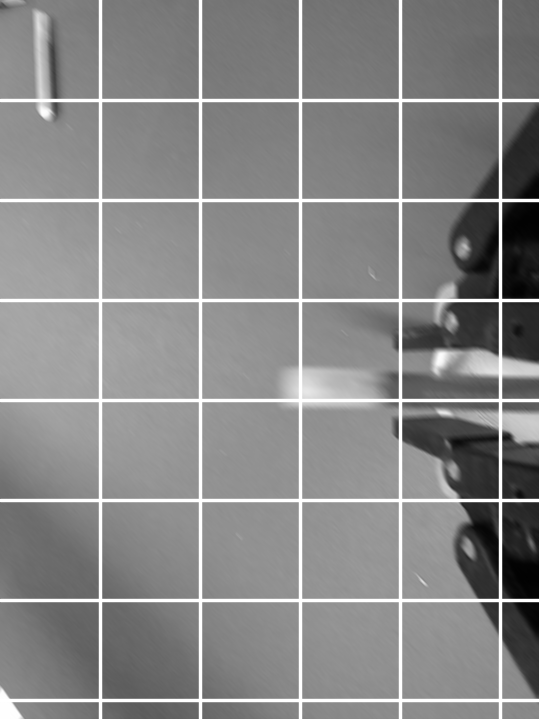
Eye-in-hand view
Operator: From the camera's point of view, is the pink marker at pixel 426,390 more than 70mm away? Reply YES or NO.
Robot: YES
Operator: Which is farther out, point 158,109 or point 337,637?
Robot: point 158,109
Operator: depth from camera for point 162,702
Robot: 366mm
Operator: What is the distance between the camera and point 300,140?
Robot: 339mm
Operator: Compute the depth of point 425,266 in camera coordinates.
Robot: 287mm
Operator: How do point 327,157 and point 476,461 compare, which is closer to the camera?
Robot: point 476,461
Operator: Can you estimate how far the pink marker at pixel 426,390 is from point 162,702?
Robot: 384mm
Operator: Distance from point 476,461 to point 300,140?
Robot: 304mm
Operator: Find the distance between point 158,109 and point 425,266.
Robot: 306mm
